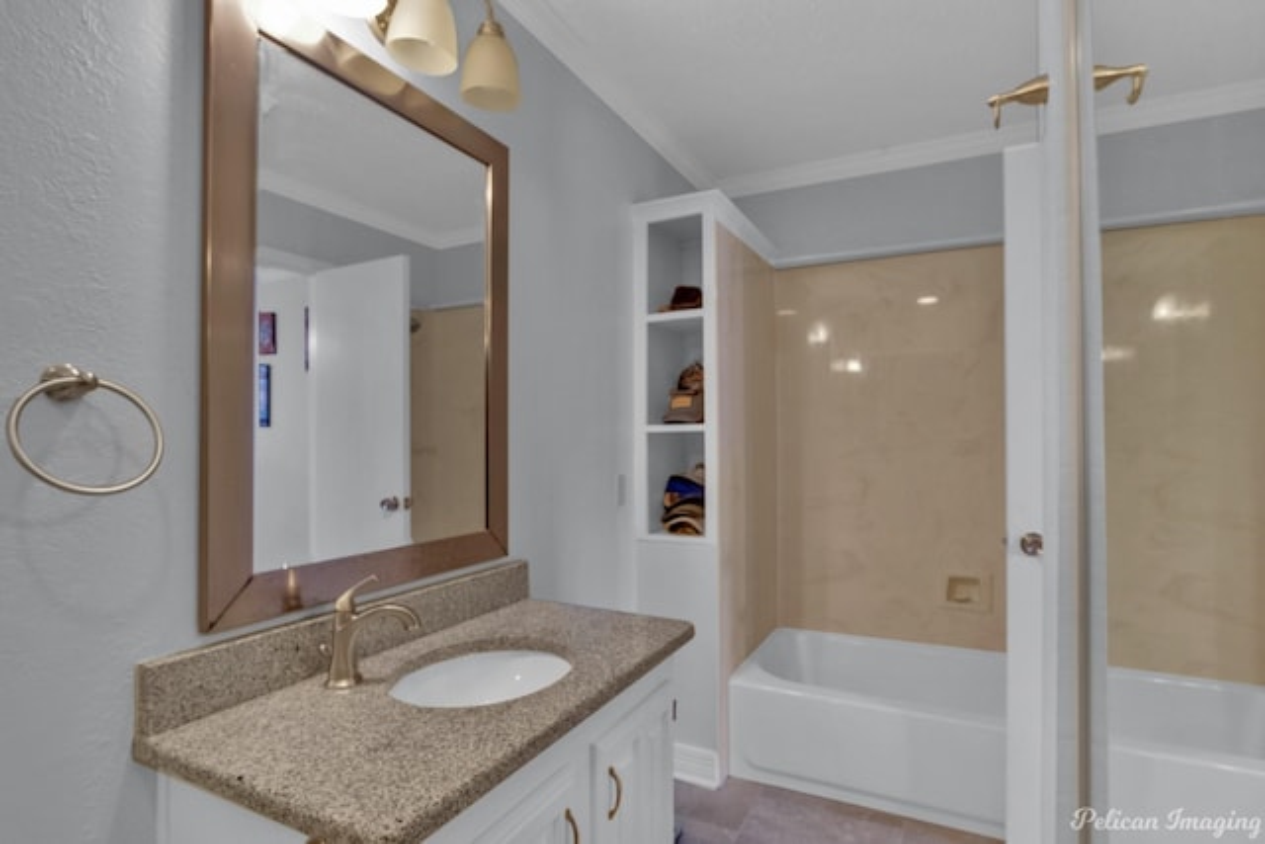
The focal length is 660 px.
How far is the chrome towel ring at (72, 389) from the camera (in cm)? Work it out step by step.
Edges: (5, 432), (164, 433)
Physical span ≈ 21.6 cm
Apparent span = √((164 − 5)² + (433 − 432)²) = 159 px
Depth = focal length × physical span / apparent span = 660 × 21.6 / 159 = 89.7 cm
